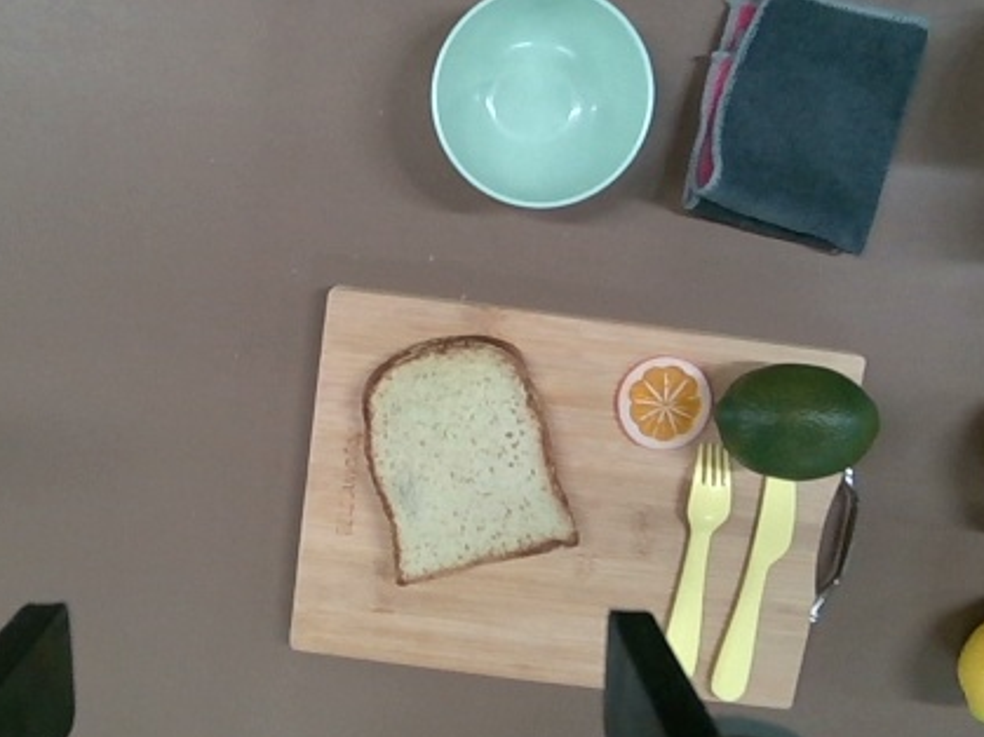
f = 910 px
Prompt: In the gripper's own coordinates, how far up or down is the pale green bowl @ (546, 69) from its approach axis (centimeters)? Format: JSON Use signs: + is up.
Response: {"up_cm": 15.3}

Prompt: how far is the pale green bowl @ (546, 69) in front of gripper along the direction its pointing
Use centimeters. Format: JSON
Response: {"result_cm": 38.9}

Prompt: Say whether the orange slice @ (665, 393) is left of the gripper. Format: JSON
Response: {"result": false}

Prompt: Which side would I find the pale green bowl @ (546, 69) on relative to my fingers, left or right? Format: JSON
Response: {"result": "right"}

Prompt: Estimate depth: the orange slice @ (665, 393). Use centimeters. Format: JSON
Response: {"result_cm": 55.5}

